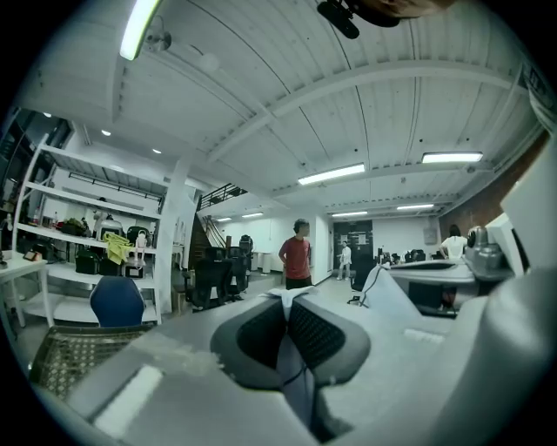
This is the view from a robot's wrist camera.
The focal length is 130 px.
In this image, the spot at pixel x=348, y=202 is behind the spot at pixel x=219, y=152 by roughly 2.10m.
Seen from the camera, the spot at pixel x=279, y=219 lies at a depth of 4.74m.
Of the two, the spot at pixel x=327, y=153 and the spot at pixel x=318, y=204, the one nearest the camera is the spot at pixel x=327, y=153.
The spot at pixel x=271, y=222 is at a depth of 4.91m.
